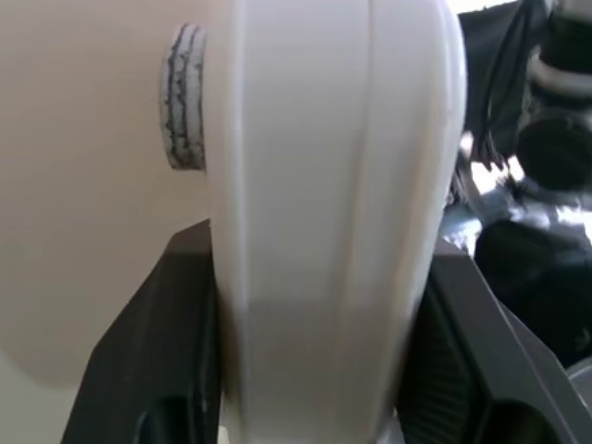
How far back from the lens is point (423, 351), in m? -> 0.067 metres.
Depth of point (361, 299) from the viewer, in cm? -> 6.4 centimetres.
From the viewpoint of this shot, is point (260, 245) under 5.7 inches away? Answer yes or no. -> Yes.
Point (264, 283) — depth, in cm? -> 6.2 centimetres.
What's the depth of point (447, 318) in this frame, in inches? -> 2.5 inches.
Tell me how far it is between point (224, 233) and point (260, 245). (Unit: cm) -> 0.4 centimetres.
